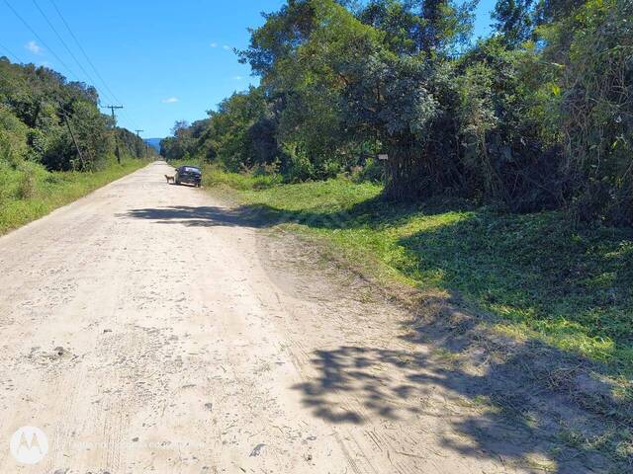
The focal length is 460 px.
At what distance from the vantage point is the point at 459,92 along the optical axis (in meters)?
12.3

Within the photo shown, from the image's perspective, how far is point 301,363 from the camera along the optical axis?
164 inches

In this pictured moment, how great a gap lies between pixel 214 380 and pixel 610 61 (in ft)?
21.0

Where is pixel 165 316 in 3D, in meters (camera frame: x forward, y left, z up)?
(5.19, 1.70, -0.90)

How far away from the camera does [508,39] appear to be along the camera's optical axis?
586 inches

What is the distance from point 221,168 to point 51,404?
3803 cm

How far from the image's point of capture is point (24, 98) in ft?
127

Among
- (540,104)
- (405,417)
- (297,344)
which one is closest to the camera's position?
(405,417)

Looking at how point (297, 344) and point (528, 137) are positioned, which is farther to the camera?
point (528, 137)

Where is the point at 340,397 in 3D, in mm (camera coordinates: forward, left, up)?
(3633, -191, -1266)

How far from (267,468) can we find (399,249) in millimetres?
6694

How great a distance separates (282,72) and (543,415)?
13.3 metres

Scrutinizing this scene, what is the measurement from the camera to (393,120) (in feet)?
38.7

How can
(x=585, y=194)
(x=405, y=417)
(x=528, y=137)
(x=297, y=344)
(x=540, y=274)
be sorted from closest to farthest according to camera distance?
(x=405, y=417) < (x=297, y=344) < (x=540, y=274) < (x=585, y=194) < (x=528, y=137)

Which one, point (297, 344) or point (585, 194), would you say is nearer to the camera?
point (297, 344)

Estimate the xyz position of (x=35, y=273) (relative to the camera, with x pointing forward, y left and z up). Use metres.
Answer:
(6.95, 4.24, -0.54)

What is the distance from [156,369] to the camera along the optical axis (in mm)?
3941

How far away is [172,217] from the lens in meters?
13.7

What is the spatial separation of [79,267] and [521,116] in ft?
36.5

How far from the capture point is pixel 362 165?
26.3 meters

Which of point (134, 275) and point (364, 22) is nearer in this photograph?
point (134, 275)

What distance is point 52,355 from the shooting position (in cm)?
414

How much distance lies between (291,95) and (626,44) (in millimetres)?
11957
